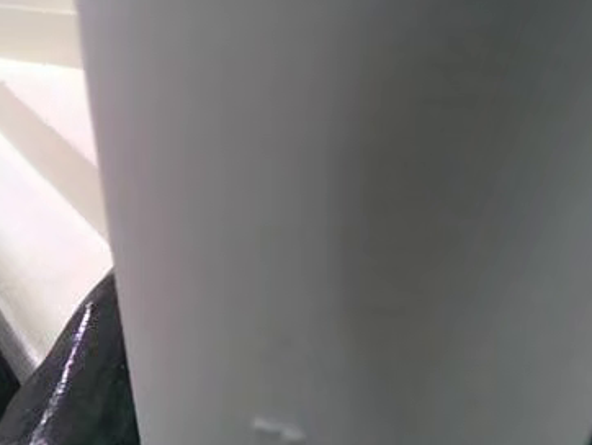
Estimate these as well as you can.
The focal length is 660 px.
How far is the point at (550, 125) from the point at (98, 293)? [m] About 0.05 m.
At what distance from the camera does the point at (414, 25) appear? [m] About 0.05 m.
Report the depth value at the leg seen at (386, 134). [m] About 0.05 m.
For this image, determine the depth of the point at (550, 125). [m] About 0.05 m.
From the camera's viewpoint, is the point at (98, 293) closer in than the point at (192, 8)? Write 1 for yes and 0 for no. 0
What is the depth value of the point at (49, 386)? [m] About 0.06 m.
